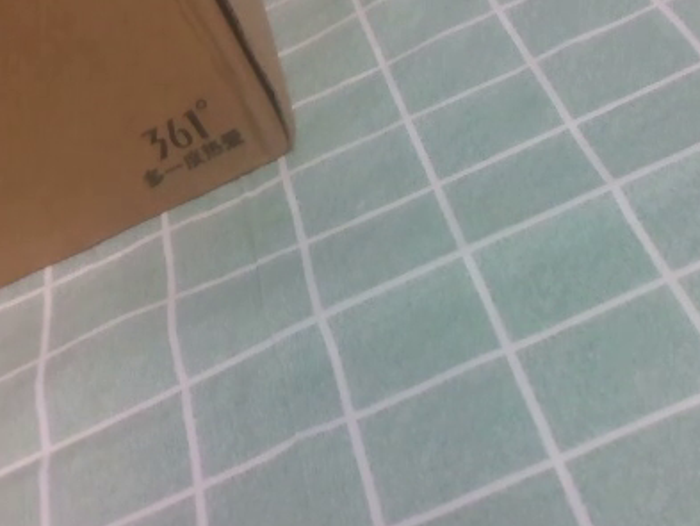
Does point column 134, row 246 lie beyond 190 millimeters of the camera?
Yes.
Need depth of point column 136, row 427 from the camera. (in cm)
Maybe 31.4 centimeters.
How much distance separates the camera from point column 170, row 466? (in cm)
I'd estimate 29.6 centimeters.
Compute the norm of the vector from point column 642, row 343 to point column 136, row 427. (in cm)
Close to 14.7 centimeters.
